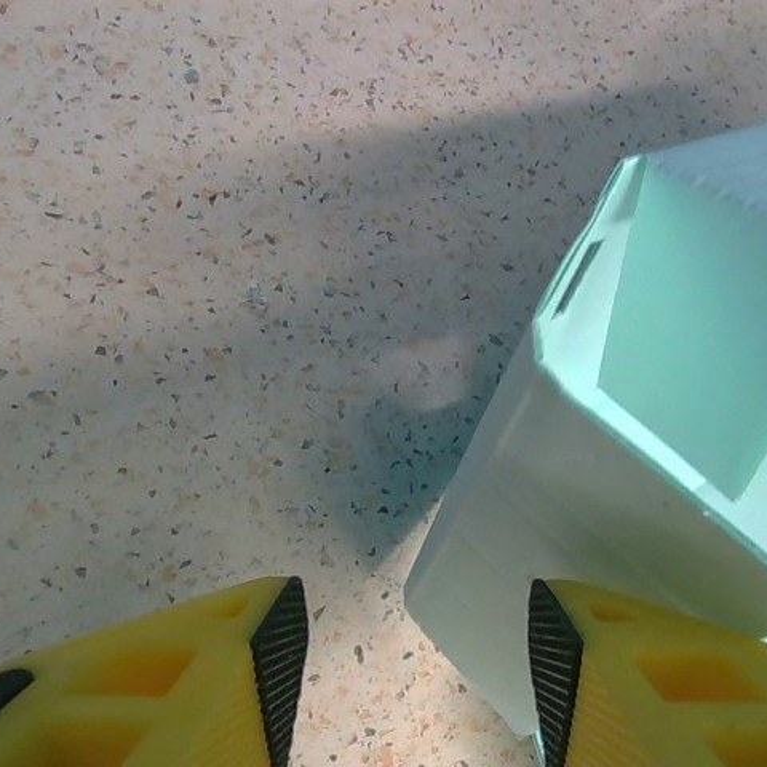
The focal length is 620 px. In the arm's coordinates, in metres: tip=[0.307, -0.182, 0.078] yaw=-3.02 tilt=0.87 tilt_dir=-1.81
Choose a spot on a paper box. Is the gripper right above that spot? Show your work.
Paper box: pixel (617, 480)
Spot straight below the gripper: (315, 603)
Offset right in the image ≈ 0.016 m
Offset up in the image ≈ 0.016 m
Image right, in the arm's axes = (cos(yaw), sin(yaw)) = (cos(-3.02), sin(-3.02)) = (-0.993, -0.121)
Image up, in the arm's axes = (-sin(yaw), cos(yaw)) = (0.121, -0.993)
Move = offset right × image right + offset up × image up = 0.016 × (-0.993, -0.121) + 0.016 × (0.121, -0.993) = (-0.014, -0.018) m
Goal = tip + move = (0.307, -0.182) + (-0.014, -0.018) = (0.293, -0.200) m
Distance to move = √((-0.014)² + (-0.018)²) = 0.023 m
Lined up (within 0.02 m)? 0.023 ≥ 0.02, so no
